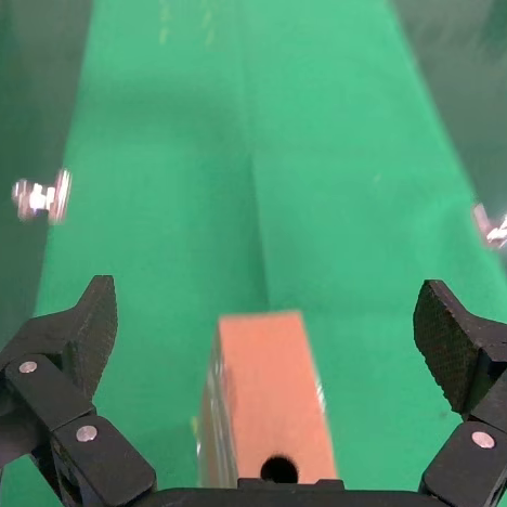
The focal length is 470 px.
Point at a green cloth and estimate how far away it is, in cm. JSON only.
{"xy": [272, 195], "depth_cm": 63.7}
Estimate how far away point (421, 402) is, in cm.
50.5
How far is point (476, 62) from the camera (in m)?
0.834
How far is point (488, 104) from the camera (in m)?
0.772
